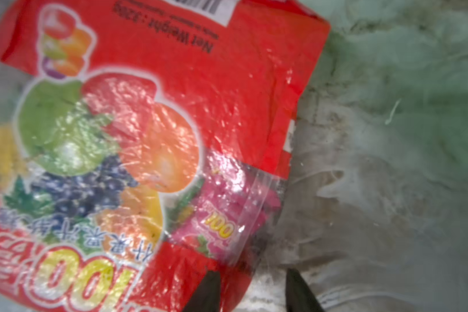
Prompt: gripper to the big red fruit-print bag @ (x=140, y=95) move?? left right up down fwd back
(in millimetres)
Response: In gripper coordinates, the offset from the fingertips to the big red fruit-print bag is 45 mm to the left, 78 mm up and 17 mm forward.

